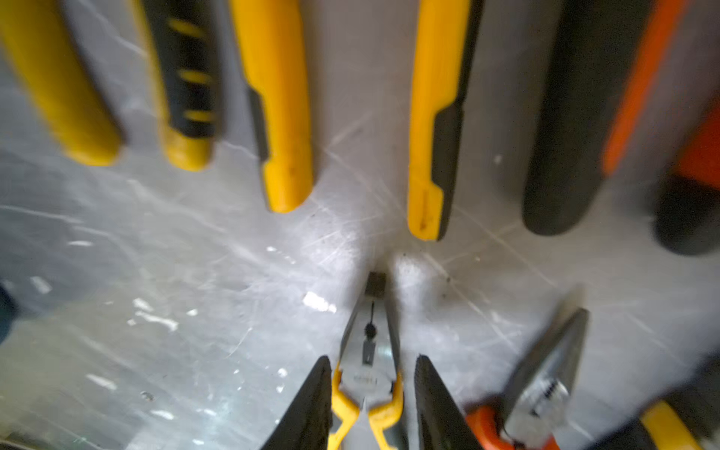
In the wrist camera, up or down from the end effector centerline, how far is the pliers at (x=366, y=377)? Nudge it 1.0 centimeters down.
